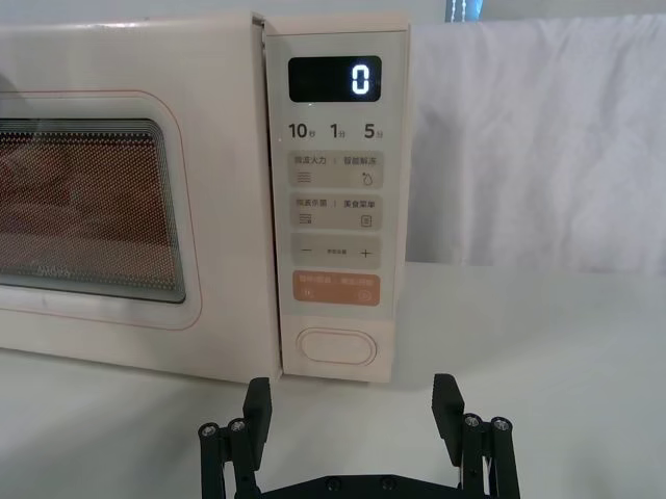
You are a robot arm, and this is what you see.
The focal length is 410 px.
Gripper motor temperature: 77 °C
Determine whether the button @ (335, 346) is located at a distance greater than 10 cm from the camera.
yes

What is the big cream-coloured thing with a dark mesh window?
A microwave oven

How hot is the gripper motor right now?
77 °C

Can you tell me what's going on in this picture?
A cream microwave with a lit control panel sits on a white surface in front of a pale cloth, with two black gripper fingers at the bottom of the view.

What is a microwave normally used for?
Heating or cooking food

